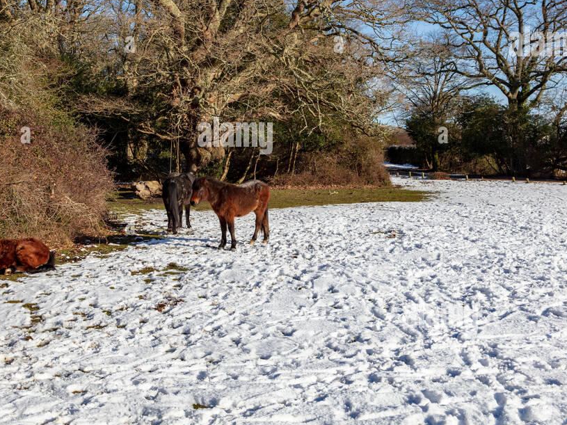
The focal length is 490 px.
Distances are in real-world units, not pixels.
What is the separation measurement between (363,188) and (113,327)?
1821 cm

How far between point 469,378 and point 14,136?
8865 mm

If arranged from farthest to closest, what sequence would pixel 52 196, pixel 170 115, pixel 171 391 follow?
pixel 170 115
pixel 52 196
pixel 171 391

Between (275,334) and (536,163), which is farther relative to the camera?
(536,163)

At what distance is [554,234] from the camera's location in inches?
441

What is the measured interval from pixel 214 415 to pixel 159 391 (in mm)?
622

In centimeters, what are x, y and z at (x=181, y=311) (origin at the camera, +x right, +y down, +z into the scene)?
(-126, 121, 611)

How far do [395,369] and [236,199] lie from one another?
540 cm

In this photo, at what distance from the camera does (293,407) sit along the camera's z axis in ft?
12.6

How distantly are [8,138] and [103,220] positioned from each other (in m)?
3.26

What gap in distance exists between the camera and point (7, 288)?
22.5 feet

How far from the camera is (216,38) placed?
16819mm

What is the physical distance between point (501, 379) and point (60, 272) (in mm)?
6418

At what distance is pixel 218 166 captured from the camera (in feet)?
65.5

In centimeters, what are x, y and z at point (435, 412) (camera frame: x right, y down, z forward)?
(108, 142, 384)

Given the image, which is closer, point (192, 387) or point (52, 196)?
point (192, 387)

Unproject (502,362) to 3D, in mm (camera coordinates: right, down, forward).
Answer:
(1941, 1328, 4797)

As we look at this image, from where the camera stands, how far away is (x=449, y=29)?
32407 mm

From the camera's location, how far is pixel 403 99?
2174 cm

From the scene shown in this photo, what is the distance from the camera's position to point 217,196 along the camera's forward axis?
9336mm

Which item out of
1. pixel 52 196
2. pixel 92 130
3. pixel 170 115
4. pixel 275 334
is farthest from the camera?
pixel 170 115

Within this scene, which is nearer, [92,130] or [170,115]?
[92,130]

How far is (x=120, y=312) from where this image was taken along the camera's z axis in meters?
6.06
